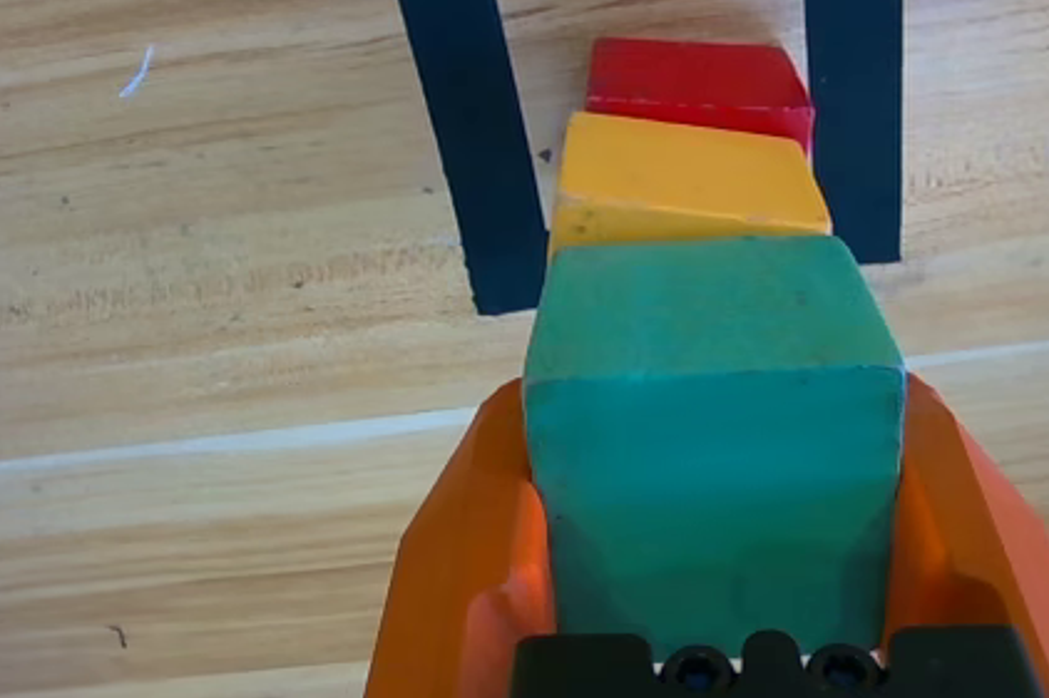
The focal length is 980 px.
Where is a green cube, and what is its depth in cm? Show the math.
Location: (709, 423)
Opposite edges: (532, 455), (900, 438)
Apparent size = sqrt((900 - 532)**2 + (455 - 438)**2) = 368 px
True size ~ 4.1 cm
Depth = focal length * true size / apparent size = 980 * 4.1 / 368 = 10.9 cm
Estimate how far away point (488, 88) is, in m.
0.209
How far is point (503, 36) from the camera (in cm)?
20.3
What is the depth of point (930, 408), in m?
0.124
